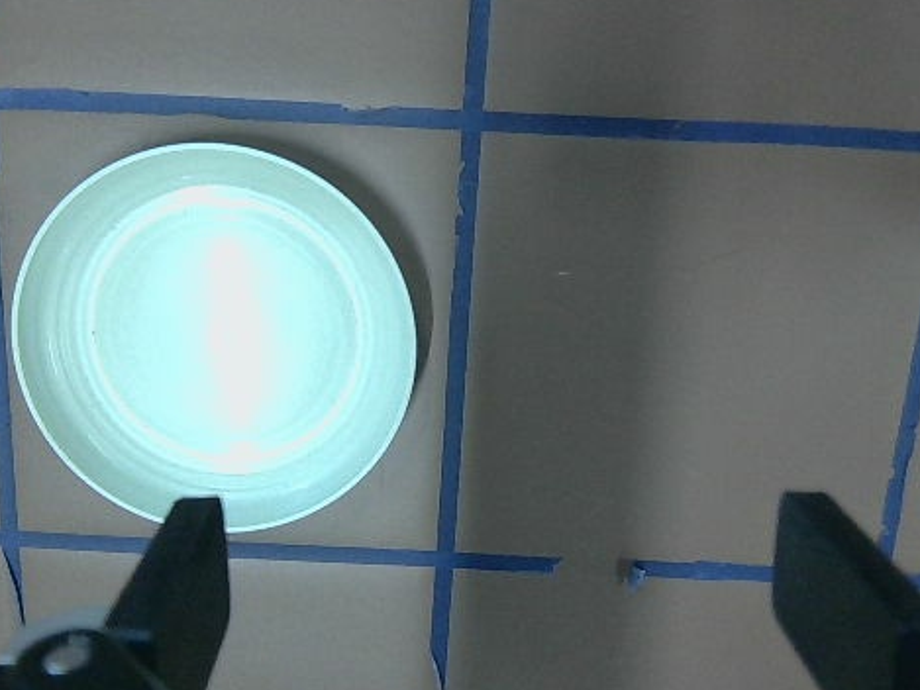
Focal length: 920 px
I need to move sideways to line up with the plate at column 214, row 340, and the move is 130 mm left.
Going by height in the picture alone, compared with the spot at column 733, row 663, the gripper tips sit higher.
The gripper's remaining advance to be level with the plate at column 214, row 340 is 301 mm.
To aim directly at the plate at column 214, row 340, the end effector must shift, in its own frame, down.
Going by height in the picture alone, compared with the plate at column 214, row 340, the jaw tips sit lower.
